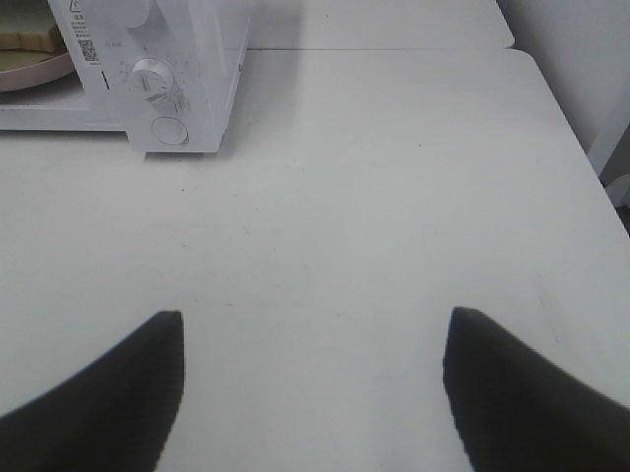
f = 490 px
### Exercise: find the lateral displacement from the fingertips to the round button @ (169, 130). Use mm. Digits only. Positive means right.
-141

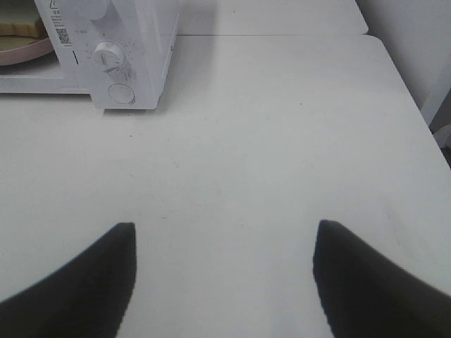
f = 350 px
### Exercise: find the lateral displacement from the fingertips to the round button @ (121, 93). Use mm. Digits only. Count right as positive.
-141

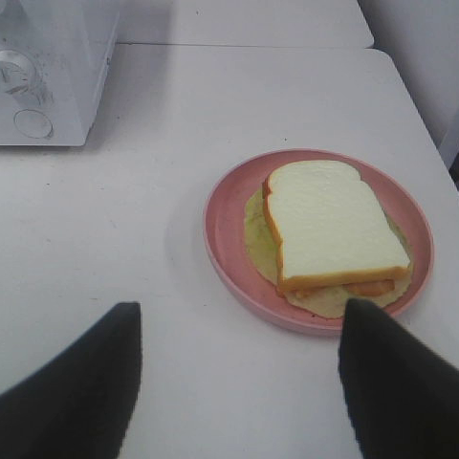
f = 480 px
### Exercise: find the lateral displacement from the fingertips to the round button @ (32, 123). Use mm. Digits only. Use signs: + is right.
-203

